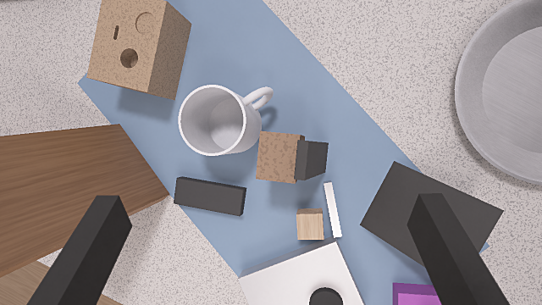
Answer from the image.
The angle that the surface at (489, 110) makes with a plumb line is 88 deg.
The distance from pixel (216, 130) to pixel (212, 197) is 4.0 inches.
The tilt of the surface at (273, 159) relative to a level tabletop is 0 deg.
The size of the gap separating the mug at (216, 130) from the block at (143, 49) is 2.4 inches.
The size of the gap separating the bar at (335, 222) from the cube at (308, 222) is 0.4 inches.
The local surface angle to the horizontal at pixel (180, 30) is 90 deg.
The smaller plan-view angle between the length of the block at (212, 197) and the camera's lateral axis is 8 deg.
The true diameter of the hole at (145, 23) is 1.2 inches.
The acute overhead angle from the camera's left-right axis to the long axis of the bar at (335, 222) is 79 deg.
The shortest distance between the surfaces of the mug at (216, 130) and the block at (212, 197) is 1.9 inches.
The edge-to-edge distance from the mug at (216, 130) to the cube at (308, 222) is 4.5 inches.
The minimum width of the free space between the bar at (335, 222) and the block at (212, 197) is 4.5 inches.
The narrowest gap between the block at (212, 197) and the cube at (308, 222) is 3.2 inches.
